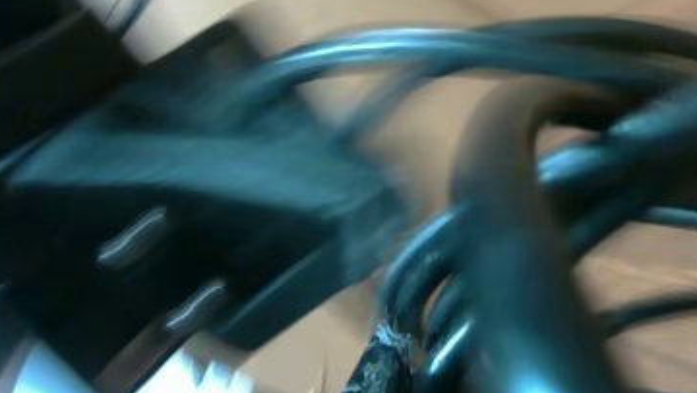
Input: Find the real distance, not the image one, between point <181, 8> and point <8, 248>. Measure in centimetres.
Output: ~99.1 cm
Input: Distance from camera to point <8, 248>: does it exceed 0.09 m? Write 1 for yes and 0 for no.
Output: 1
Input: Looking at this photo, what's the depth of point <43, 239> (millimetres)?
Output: It's about 140 mm away.
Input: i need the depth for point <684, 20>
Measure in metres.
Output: Approximately 0.686 m.
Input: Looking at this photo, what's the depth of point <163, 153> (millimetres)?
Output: Close to 119 mm.
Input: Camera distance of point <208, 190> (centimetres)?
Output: That's 11.5 cm.
